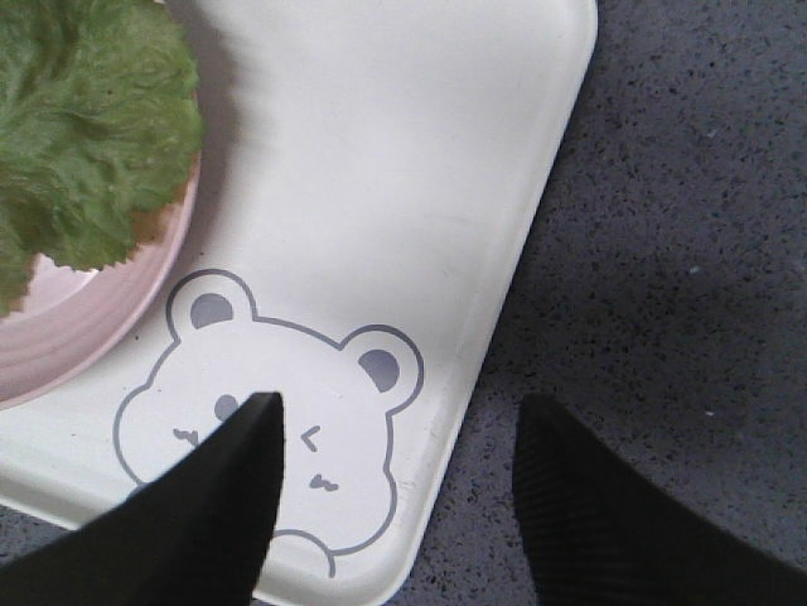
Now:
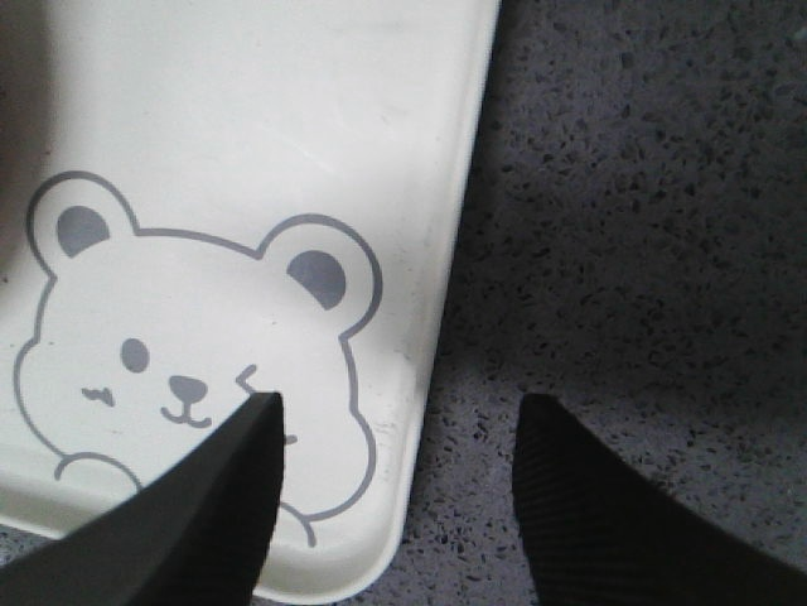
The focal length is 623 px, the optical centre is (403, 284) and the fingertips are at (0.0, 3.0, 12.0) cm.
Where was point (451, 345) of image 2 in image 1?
[464, 429]
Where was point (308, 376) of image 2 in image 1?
[356, 439]
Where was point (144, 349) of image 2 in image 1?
[235, 403]
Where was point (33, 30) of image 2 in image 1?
[217, 172]
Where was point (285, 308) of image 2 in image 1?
[351, 387]
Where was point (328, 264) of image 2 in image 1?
[389, 361]
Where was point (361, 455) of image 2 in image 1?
[384, 504]
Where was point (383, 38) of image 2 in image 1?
[453, 225]
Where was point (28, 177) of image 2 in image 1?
[181, 267]
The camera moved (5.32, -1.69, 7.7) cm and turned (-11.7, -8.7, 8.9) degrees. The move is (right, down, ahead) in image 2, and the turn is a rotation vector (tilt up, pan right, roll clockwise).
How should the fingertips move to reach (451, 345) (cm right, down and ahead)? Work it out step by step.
Same point in image 1: (464, 429)
Lens distortion: small
With the camera's turn undone = (464, 429) rotated by (11.7, 8.7, -8.9) degrees = (571, 283)
Parallax in x = 571 - 451 = 120 px
Pixels from centre = 571 - 403 = 168 px
Depth = (focal length * move right - pixels from centre * move ahead) / parallax = (623 * 5.32 - 168 * 7.7) / 120 = (3314.36 - 1293.6) / 120 = 2020.76 / 120 = 16.8 cm
Right of the camera = (x - centre x) * depth / focal length = (451 - 403) * 16.8 / 623 = 1.3 cm
Down from the camera = (y - centre y) * depth / focal length = (345 - 284) * 16.8 / 623 = 1.6 cm
Offset = (right, down, depth) - fingertips = (1.3, 1.6, 16.8) - (0.0, 3.0, 12.0) = (1.3, -1.4, 4.8) cm
If I closed now, would that point be between the fingertips? no
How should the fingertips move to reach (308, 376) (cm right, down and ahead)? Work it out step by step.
Same point in image 1: (356, 439)
Lens distortion: small
With the camera's turn undone = (356, 439) rotated by (11.7, 8.7, -8.9) degrees = (465, 307)
Parallax in x = 465 - 308 = 157 px
Pixels from centre = 465 - 403 = 62 px
Depth = (focal length * move right - pixels from centre * move ahead) / parallax = (623 * 5.32 - 62 * 7.7) / 157 = (3314.36 - 477.4) / 157 = 2836.96 / 157 = 18.1 cm
Right of the camera = (x - centre x) * depth / focal length = (308 - 403) * 18.1 / 623 = -2.8 cm
Down from the camera = (y - centre y) * depth / focal length = (376 - 284) * 18.1 / 623 = 2.7 cm
Offset = (right, down, depth) - fingertips = (-2.8, 2.7, 18.1) - (0.0, 3.0, 12.0) = (-2.8, -0.3, 6.1) cm
If I closed now, would that point be between the fingertips? no
